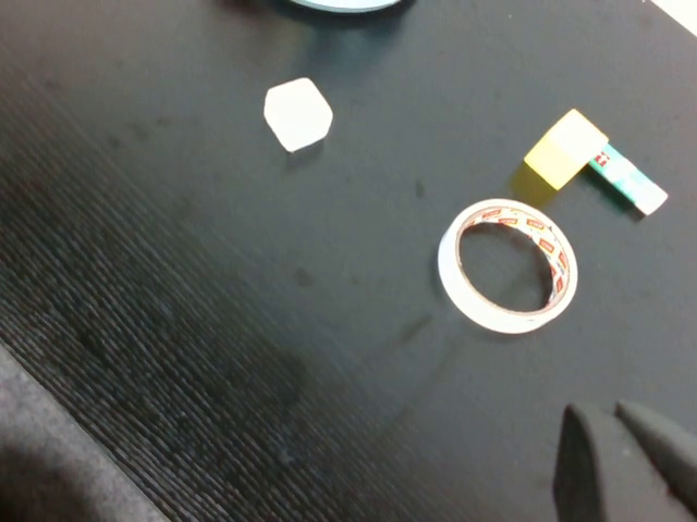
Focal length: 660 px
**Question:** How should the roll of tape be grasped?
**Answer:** It should be gripped gently across its rim, with one finger inside the ring and one outside.

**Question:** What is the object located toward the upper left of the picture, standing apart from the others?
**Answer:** A white block

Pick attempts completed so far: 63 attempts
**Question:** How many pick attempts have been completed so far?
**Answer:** A total of 63 pick attempts have been completed so far.

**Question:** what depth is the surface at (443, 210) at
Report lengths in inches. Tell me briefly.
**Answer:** Depth: 19.3 in.

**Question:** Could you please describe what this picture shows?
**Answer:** The picture shows a dark surface holding a roll of tape, a white block, a yellow block beside a small teal and white item, and part of a round object at the top edge, with gripper fingers at the lower right.

